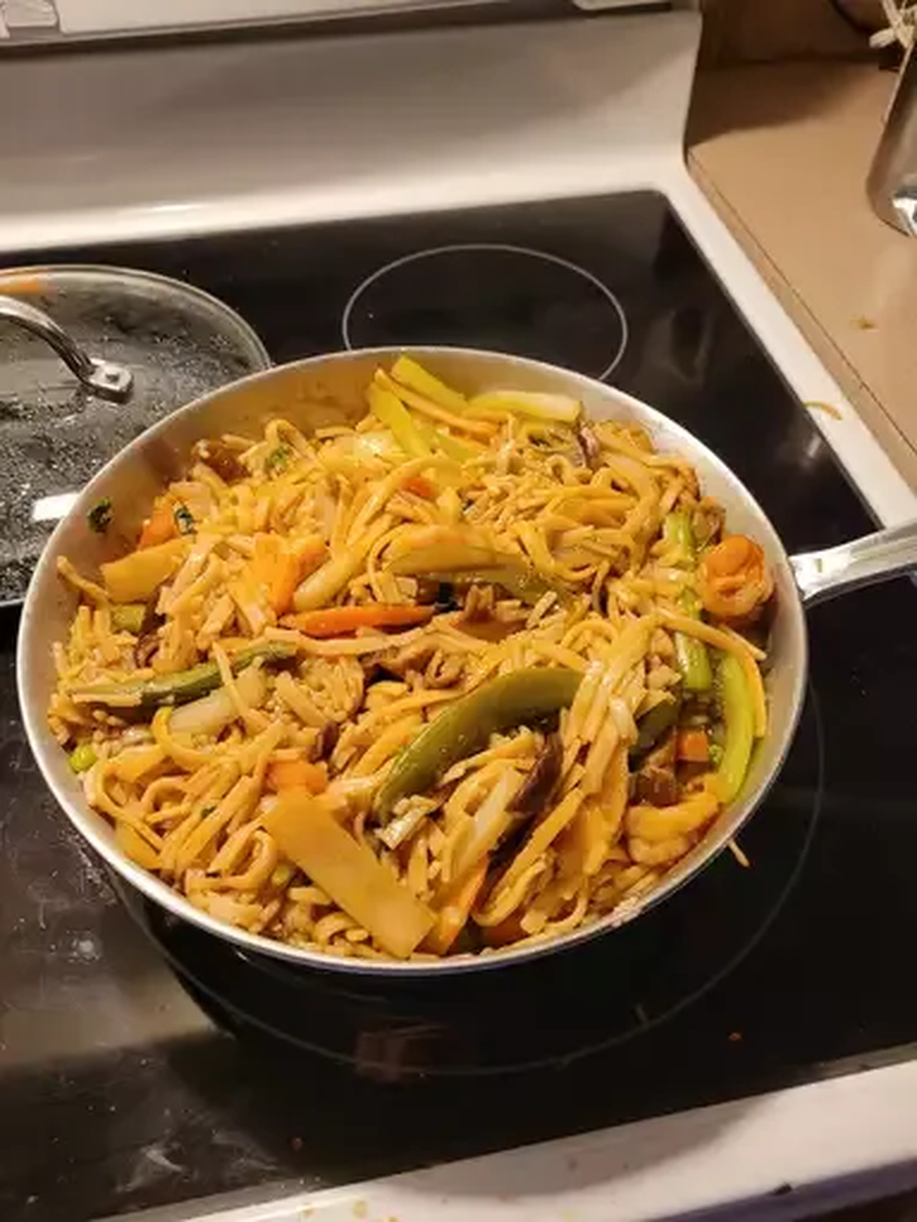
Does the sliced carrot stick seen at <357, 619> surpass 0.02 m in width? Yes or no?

No

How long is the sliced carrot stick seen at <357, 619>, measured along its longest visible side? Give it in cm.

5.9 cm

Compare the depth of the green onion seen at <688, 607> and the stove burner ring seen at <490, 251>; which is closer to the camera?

The green onion

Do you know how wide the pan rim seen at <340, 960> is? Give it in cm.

28.0 cm

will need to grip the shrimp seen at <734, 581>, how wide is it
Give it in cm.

3.0 cm

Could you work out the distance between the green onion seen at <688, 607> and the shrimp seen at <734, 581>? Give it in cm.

2.2 cm

